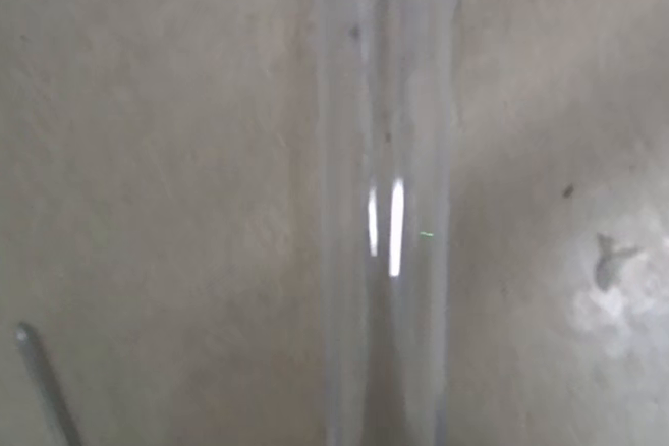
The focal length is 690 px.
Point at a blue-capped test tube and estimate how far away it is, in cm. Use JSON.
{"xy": [396, 179], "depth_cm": 8.6}
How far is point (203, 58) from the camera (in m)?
0.084
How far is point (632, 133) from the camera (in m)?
0.085
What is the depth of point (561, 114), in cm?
8.5
